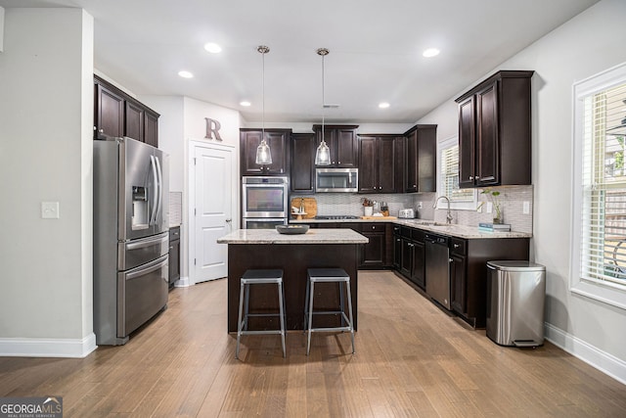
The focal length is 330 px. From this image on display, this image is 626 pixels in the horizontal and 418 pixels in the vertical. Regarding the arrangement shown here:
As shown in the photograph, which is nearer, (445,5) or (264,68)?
(445,5)

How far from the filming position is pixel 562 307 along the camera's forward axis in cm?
278

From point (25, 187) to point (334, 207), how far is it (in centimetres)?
464

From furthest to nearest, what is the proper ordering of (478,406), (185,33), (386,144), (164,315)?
(386,144)
(164,315)
(185,33)
(478,406)

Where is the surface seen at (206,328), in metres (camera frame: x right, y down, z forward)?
(-1.04, 1.17, 3.19)

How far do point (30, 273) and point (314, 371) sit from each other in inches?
93.5

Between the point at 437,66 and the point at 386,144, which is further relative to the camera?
the point at 386,144

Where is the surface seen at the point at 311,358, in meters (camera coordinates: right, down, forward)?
(-0.01, 1.18, 2.57)

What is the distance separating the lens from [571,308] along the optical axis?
8.84 feet

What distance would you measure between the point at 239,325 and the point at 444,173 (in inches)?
161

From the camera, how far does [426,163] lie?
5527 mm

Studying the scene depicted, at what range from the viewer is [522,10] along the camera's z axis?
2574 millimetres

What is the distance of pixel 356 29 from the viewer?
9.49 ft

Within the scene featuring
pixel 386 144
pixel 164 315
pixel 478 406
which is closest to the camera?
pixel 478 406

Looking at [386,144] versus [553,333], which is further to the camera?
[386,144]

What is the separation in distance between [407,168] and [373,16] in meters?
3.60

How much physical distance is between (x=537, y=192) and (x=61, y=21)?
4.40m

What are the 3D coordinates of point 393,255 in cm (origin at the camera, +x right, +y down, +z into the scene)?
(141, 82, 570)

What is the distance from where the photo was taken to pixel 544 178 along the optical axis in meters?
3.01

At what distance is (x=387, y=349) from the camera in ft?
8.95

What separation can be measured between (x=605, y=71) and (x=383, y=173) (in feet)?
12.5

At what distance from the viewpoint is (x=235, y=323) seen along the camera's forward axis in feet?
10.1

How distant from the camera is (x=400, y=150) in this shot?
6.09 metres
